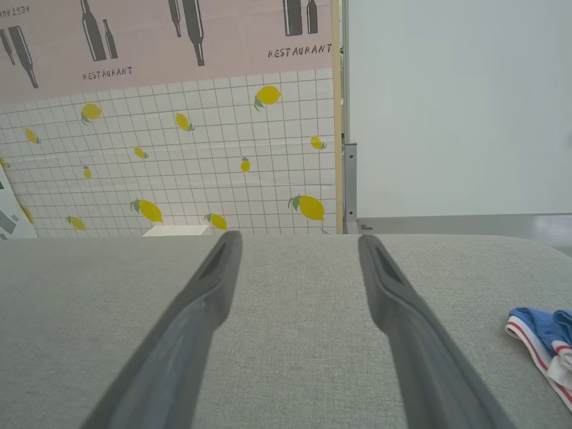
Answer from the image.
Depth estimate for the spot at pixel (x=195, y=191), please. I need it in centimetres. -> 103.8 centimetres
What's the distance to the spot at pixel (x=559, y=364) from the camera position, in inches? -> 8.4 inches
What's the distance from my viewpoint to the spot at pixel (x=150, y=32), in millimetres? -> 842 millimetres
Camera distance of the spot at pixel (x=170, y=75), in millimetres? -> 885 millimetres
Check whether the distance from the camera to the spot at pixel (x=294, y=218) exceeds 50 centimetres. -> Yep
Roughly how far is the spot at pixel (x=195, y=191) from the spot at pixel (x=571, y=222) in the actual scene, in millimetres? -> 1380 millimetres
